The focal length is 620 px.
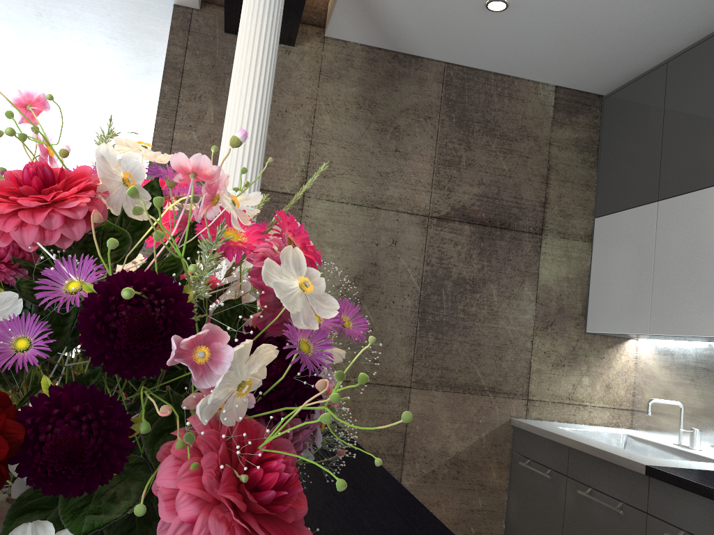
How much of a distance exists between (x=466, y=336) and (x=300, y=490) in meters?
3.29

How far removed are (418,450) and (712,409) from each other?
157 centimetres

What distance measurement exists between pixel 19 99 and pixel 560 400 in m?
3.67

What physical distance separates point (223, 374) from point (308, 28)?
354cm

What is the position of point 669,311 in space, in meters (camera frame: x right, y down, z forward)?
(1.57, 0.22, 3.11)

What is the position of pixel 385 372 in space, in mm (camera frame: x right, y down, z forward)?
(166, 601, 3540)

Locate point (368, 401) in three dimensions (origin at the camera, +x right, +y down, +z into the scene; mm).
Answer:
(65, 761, 3504)

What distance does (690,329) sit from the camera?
2.95m

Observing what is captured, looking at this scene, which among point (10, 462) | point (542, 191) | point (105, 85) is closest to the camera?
point (10, 462)

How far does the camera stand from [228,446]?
45cm

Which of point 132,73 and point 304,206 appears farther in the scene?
point 132,73

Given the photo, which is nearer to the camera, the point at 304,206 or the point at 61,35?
the point at 304,206

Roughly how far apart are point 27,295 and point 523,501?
3.44m

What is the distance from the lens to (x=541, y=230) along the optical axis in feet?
12.5

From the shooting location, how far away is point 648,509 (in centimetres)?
247

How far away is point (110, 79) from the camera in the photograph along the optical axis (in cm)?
472

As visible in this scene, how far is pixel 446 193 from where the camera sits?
370cm

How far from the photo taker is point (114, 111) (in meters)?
5.49

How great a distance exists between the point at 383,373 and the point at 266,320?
306cm

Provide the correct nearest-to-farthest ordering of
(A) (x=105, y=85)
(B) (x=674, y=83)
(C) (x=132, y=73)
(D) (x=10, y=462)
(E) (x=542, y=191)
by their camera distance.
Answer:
(D) (x=10, y=462) → (B) (x=674, y=83) → (E) (x=542, y=191) → (C) (x=132, y=73) → (A) (x=105, y=85)

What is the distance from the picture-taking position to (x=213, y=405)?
16.6 inches

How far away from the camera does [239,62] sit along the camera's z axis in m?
2.27

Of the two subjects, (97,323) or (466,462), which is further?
(466,462)
